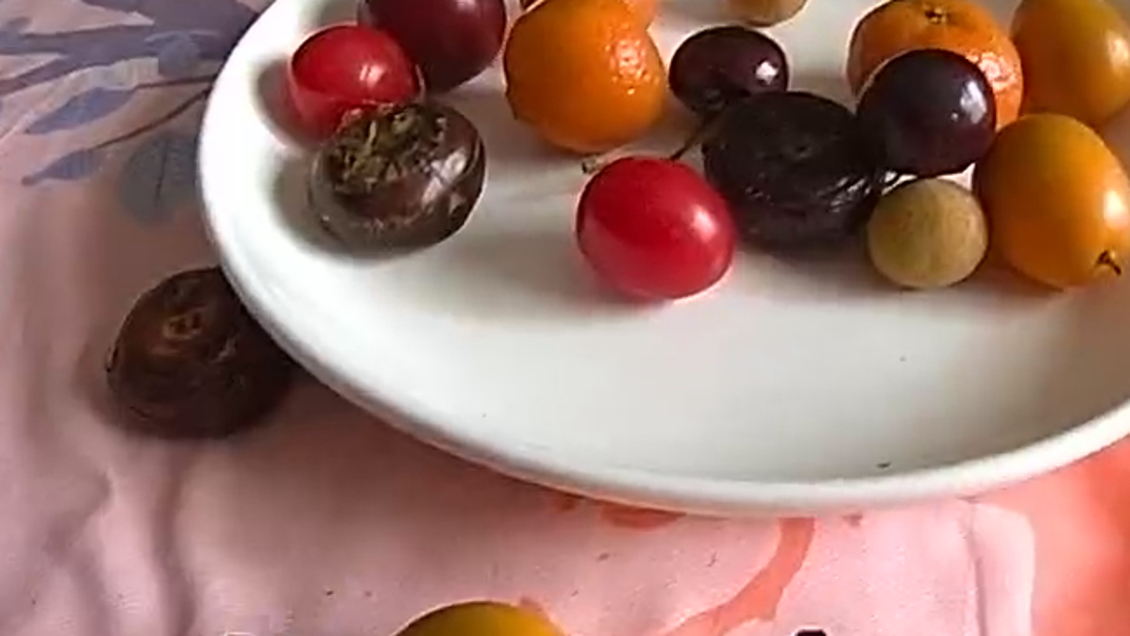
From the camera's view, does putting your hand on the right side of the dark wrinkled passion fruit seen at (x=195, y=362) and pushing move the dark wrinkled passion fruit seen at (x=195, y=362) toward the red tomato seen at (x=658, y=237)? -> no
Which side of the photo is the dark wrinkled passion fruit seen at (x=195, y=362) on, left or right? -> left
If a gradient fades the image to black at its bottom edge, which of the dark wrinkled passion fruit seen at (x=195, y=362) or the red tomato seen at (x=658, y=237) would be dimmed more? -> the dark wrinkled passion fruit
